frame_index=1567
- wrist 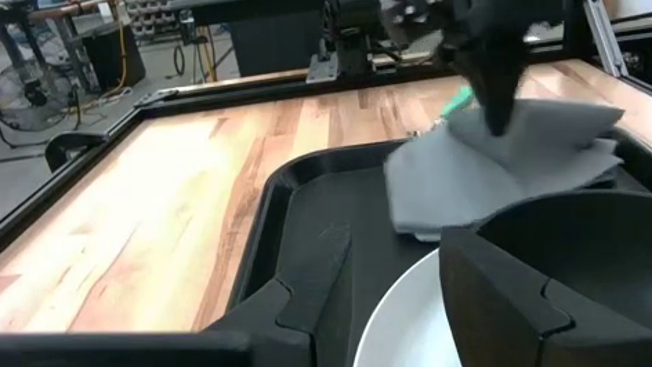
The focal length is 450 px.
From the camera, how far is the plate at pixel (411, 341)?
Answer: 0.255 meters.
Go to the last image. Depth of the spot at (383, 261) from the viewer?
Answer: 0.368 meters.
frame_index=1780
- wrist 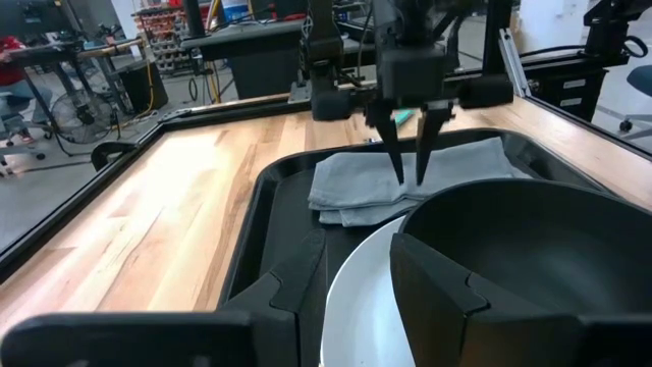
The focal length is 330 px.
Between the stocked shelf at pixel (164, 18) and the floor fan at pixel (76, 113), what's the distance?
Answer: 2.217 meters.
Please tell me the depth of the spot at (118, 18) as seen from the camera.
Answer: 4.630 meters.
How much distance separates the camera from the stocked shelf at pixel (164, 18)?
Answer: 4.810 meters.
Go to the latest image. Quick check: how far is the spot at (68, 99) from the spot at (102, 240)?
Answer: 3.958 meters.
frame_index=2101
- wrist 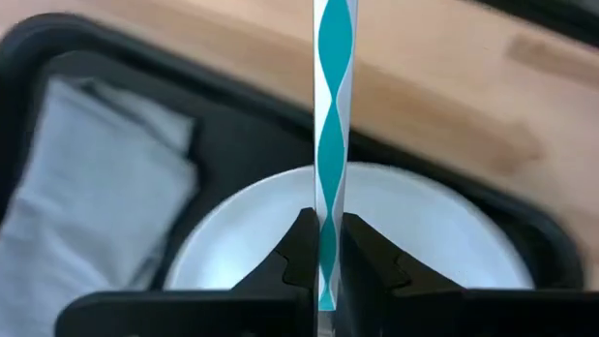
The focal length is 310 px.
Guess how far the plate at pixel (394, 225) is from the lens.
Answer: 0.232 meters.
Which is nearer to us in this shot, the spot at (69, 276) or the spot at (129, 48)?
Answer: The spot at (129, 48).
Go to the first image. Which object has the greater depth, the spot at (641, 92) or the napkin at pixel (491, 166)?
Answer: The spot at (641, 92).
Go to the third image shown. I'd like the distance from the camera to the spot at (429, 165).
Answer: 0.227 meters.
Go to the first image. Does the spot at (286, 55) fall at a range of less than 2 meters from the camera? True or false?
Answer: False.
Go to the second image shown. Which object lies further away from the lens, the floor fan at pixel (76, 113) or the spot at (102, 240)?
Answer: The floor fan at pixel (76, 113).
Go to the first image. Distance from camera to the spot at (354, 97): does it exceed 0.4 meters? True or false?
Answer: True.
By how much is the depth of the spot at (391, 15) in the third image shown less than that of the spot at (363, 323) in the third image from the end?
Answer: 0.084 meters.
